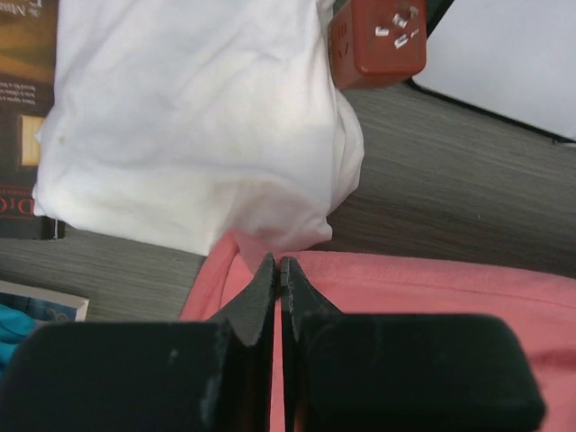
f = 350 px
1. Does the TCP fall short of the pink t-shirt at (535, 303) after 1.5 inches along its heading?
no
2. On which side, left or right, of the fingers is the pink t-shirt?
right
